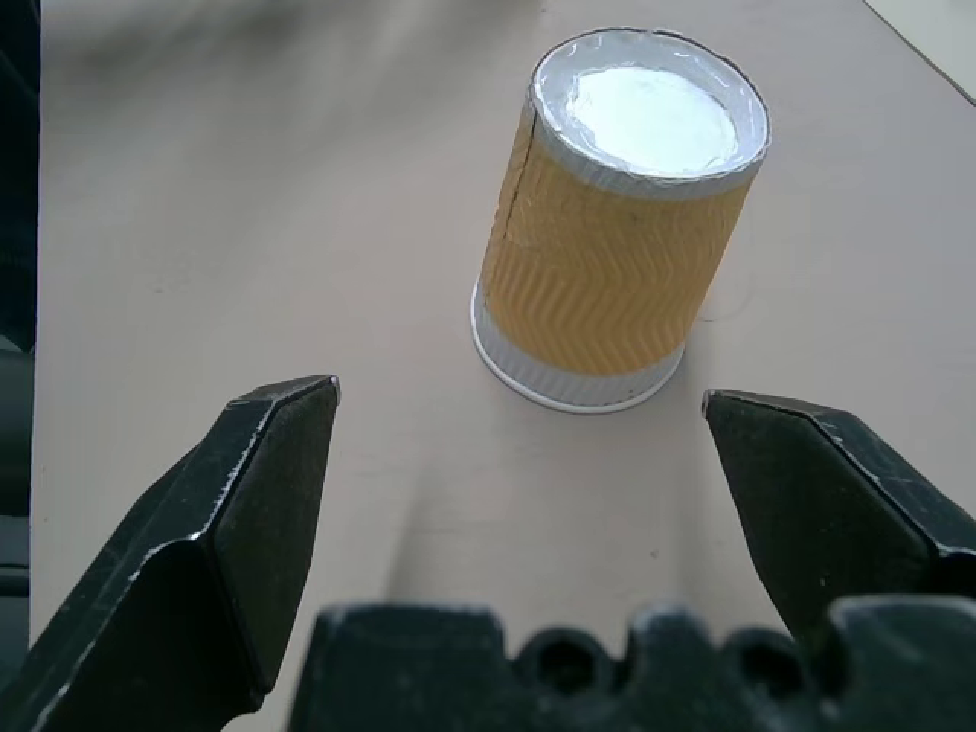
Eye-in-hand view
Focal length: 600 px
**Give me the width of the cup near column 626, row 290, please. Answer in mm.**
56mm.

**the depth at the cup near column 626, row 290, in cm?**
14.1cm.

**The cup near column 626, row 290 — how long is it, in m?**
0.100m.

